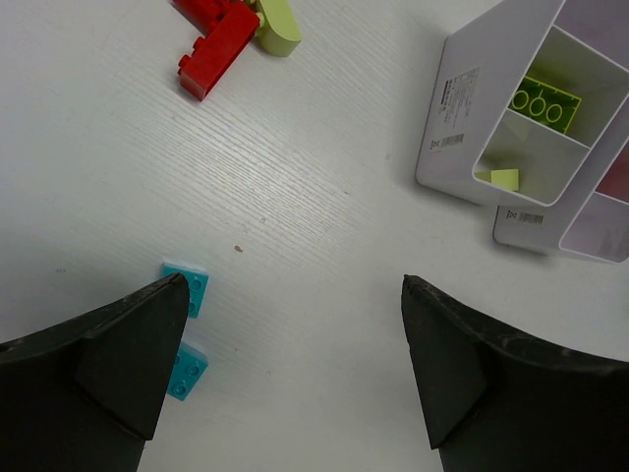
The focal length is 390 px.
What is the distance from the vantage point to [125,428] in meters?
0.099

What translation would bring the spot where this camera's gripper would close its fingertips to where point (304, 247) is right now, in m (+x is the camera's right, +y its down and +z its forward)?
(0.003, -0.010, 0.169)

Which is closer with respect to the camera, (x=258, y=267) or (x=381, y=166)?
(x=258, y=267)

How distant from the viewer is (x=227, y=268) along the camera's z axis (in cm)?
29.7

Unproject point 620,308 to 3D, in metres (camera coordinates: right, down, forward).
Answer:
(0.386, 0.084, 0.469)

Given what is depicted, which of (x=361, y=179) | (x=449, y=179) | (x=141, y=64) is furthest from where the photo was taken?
(x=361, y=179)

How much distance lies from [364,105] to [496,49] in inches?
4.18

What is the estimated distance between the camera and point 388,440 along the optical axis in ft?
1.185

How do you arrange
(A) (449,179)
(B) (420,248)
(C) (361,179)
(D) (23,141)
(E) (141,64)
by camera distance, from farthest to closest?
(B) (420,248) > (C) (361,179) > (A) (449,179) > (E) (141,64) > (D) (23,141)

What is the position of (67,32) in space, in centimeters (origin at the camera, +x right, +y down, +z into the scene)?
(-15.7, -13.5, 24.9)

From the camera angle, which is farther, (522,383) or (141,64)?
(141,64)

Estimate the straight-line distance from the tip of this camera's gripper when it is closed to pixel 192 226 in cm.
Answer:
16.0

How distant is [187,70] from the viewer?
9.81 inches

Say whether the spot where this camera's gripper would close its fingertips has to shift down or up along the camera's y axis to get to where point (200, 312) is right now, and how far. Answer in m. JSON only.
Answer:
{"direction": "down", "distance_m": 0.038}

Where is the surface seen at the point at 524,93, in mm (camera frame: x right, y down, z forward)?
(161, -108, 282)

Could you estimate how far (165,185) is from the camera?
277 millimetres

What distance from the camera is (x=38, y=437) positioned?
0.227 ft

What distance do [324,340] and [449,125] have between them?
8.20 inches

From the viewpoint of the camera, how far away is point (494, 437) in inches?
2.96

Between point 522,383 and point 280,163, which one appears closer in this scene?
point 522,383

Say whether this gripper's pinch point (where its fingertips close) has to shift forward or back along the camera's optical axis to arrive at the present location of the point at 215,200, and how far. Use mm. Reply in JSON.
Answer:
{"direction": "forward", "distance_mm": 141}

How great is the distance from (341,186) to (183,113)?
136 millimetres

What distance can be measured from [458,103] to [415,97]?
1.79 inches

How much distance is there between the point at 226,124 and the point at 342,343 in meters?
0.205

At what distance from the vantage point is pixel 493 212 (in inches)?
15.22

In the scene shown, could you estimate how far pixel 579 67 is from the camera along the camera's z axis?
0.915 feet

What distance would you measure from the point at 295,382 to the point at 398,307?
11.4 cm
